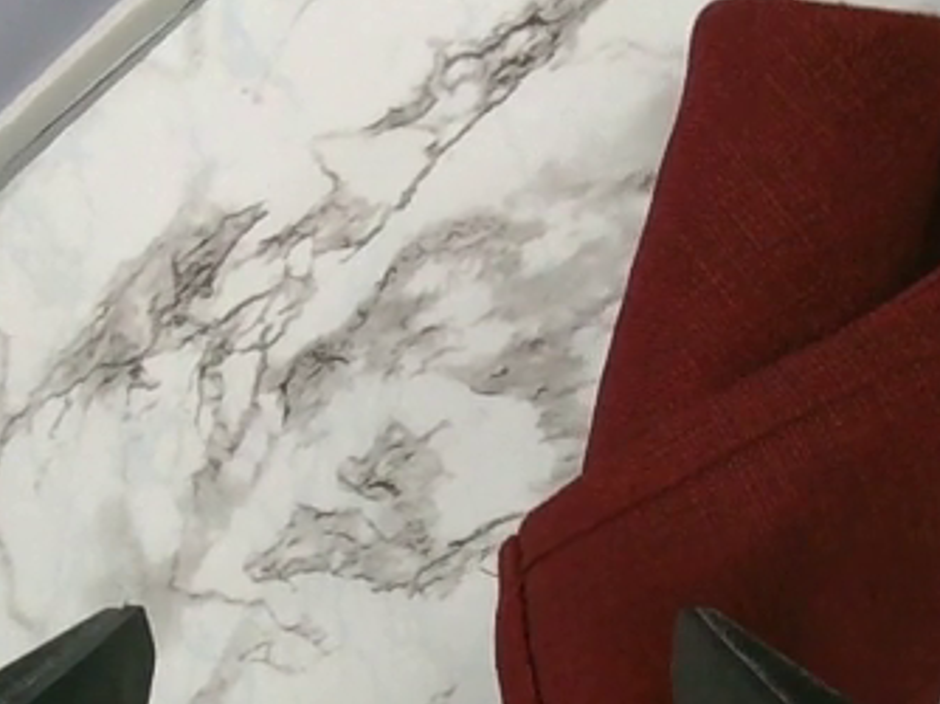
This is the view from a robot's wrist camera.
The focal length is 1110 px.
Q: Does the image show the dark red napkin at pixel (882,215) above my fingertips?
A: Yes.
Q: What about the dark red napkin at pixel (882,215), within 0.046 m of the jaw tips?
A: No.
